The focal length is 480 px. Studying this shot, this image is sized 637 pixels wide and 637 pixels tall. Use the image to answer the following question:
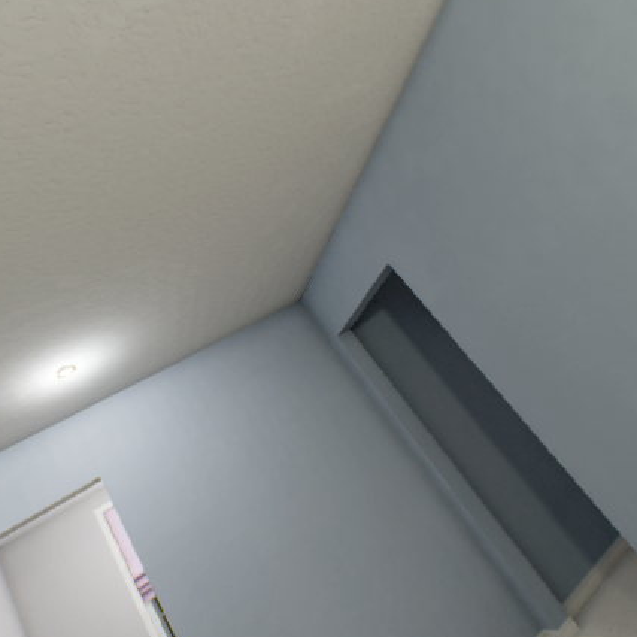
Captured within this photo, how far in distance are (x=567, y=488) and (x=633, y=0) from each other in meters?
3.01

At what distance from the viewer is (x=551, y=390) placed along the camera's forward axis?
85.9 inches

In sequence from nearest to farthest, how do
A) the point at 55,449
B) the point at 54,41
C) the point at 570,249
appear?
the point at 54,41
the point at 570,249
the point at 55,449

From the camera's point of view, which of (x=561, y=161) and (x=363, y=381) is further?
(x=363, y=381)

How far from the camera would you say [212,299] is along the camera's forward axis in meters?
2.61

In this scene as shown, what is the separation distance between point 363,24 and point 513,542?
3.04m

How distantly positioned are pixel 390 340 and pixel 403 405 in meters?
0.55

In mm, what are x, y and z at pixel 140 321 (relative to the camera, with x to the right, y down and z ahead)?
(-896, 10, 2312)

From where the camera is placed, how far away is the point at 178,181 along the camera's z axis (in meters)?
1.63

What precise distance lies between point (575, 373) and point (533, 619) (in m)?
1.78

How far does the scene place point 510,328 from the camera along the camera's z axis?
7.21 feet

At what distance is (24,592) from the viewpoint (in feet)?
13.3

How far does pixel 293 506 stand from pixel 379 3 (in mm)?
2553

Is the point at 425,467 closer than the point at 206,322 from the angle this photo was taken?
No

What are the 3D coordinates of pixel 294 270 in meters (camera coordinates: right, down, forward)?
(-0.16, -0.31, 3.02)

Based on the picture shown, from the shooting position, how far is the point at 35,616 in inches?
157

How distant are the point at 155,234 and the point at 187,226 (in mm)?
141

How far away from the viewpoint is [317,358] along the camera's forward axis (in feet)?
11.1

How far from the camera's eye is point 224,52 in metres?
1.31

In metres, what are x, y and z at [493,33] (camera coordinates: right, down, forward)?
(0.60, -1.00, 1.68)

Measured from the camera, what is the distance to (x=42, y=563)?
4.17m

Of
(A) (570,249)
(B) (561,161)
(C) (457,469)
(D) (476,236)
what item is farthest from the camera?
(C) (457,469)

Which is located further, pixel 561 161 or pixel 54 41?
pixel 561 161
